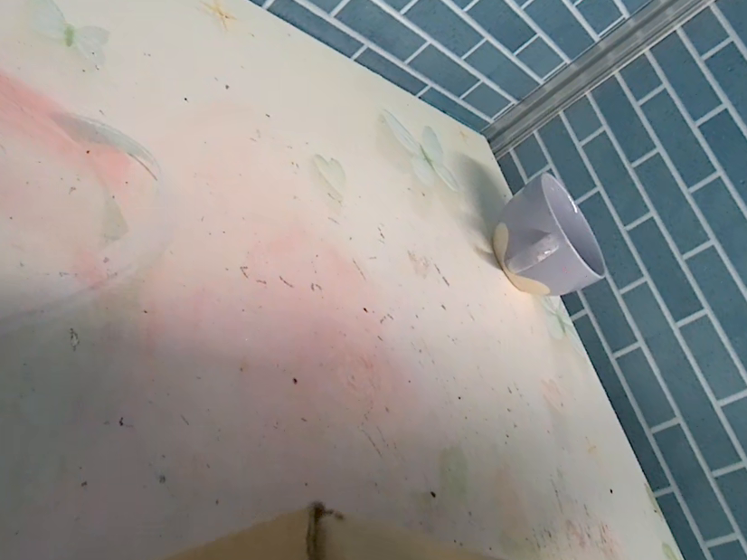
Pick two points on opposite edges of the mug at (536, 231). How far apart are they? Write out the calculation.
Real size ≈ 10.6 cm
Endpoints: (514, 195), (572, 290)
Apparent size = √((572 - 514)² + (290 - 195)²) = 111 px
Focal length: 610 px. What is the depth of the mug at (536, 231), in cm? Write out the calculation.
Depth = focal length · real size / apparent size = 610 · 10.6 / 111 = 58.3 cm
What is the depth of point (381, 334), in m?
0.412
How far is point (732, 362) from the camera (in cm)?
69.1
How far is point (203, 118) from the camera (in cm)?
37.7
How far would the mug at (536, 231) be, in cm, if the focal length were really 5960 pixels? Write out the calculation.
Depth = focal length · real size / apparent size = 5960 · 10.6 / 111 = 569.2 cm
